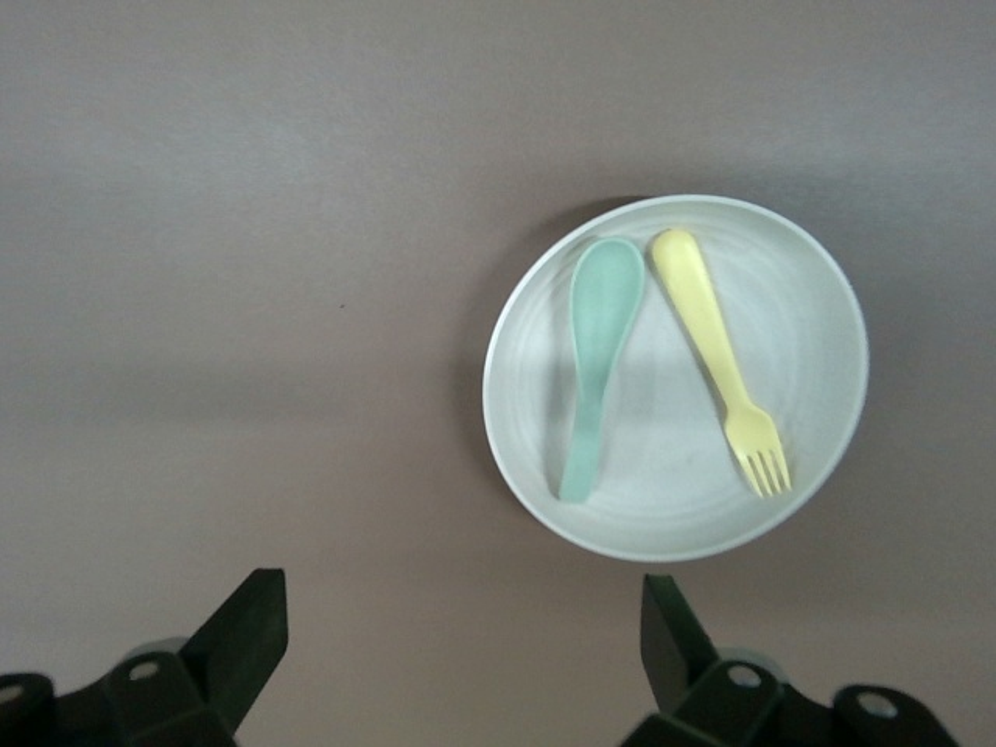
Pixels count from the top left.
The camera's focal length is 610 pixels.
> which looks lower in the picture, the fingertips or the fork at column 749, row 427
The fingertips.
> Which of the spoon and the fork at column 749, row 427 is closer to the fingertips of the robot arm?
The spoon.
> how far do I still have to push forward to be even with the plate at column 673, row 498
191 millimetres.
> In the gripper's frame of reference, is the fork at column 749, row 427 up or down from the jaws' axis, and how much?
21 millimetres up.
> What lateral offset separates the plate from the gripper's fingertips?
111 millimetres right.
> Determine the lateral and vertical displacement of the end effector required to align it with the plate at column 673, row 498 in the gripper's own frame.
111 millimetres right and 25 millimetres down.
